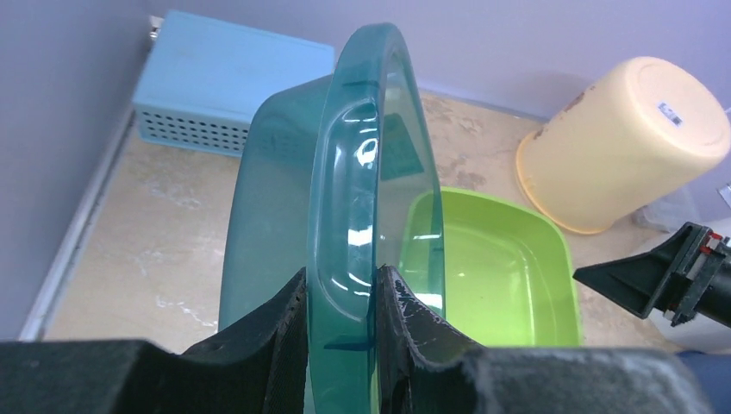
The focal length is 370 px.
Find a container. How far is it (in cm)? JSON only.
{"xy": [638, 137], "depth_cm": 51.5}
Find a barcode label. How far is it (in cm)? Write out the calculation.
Pixel: (663, 107)
Edges: (659, 103), (680, 124)
Apparent span = √((680 − 659)² + (124 − 103)²) = 30 px
Physical span ≈ 4.0 cm
Distance from the camera = focal length × physical span ÷ apparent span = 370 × 4.0 ÷ 30 = 49.3 cm
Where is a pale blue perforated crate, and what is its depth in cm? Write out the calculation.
Pixel: (221, 64)
Edges: (217, 152), (246, 27)
Apparent span = √((246 − 217)² + (152 − 27)²) = 128 px
Physical span ≈ 20.9 cm
Distance from the camera = focal length × physical span ÷ apparent span = 370 × 20.9 ÷ 128 = 60.4 cm
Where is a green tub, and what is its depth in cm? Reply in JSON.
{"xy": [511, 305], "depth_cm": 60.6}
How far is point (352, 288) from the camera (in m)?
0.125
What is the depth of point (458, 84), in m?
0.770
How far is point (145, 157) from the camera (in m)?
0.548
